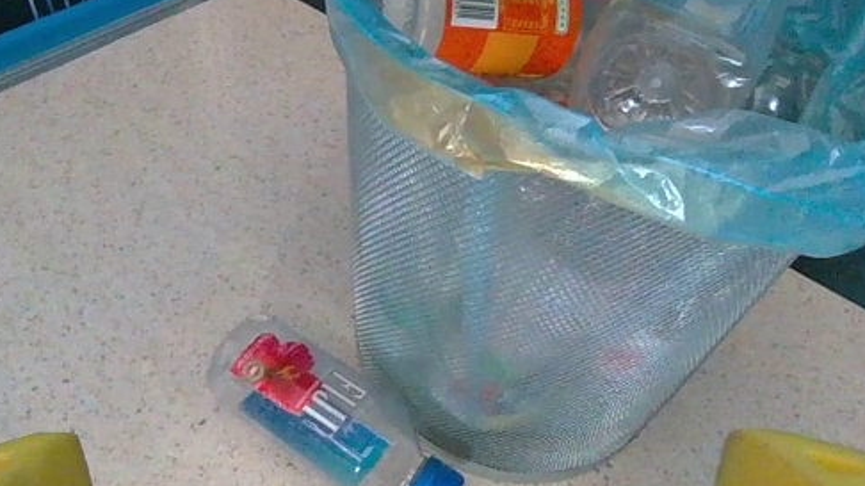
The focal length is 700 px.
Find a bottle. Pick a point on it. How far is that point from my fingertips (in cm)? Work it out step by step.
Where the fingertips would meet: at (401, 467), depth ≈ 9.3 cm
Bottle: at (283, 380), depth ≈ 39.7 cm
Forward = object depth - fingertip depth = 39.7 - 9.3 = 30.4 cm
Right of the fingertips ≈ -6.2 cm
Down from the fingertips ≈ 6.3 cm
Straight-line distance = √(forward² + right² + down²) = √(30.4² + (-6.2)² + 6.3²) = 31.7 cm
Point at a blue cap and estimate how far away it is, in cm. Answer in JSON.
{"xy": [436, 485], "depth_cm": 37.9}
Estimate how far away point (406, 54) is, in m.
0.231
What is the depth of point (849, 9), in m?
0.304
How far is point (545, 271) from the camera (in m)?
0.272
